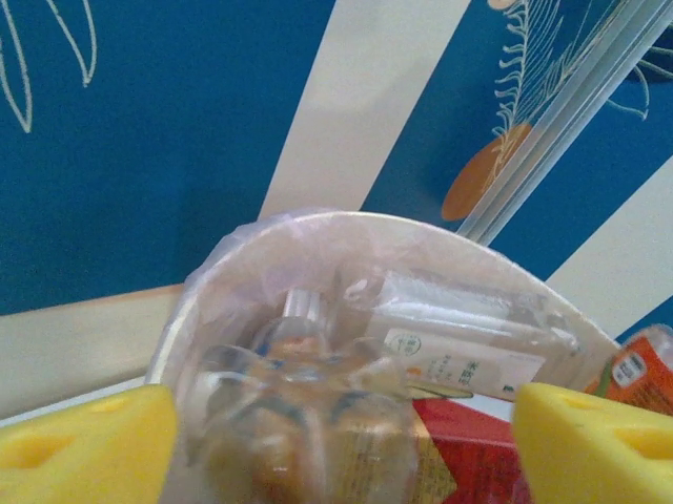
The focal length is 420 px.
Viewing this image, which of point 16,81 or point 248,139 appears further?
point 248,139

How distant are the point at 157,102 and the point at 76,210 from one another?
8.8 cm

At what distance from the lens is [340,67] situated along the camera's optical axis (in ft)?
0.968

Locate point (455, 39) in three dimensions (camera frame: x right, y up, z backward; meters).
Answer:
(0.098, 0.175, -0.339)

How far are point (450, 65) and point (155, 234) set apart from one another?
0.283 m

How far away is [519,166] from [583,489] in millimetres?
566

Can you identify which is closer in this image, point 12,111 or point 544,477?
point 544,477

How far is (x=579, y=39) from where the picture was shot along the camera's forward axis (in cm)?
44.6

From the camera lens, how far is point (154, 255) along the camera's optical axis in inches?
12.82

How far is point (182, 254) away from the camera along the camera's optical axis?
0.343 m

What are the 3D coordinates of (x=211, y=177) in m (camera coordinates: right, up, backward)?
(-0.092, 0.054, -0.302)

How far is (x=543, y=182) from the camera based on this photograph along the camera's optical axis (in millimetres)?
572

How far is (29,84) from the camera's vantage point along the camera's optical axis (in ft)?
0.653

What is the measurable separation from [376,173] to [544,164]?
11.29 inches

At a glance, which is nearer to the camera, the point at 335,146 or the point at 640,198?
the point at 335,146

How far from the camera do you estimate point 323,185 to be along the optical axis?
379 millimetres

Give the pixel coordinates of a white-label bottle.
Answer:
(463, 357)

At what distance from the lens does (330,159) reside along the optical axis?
0.360 metres
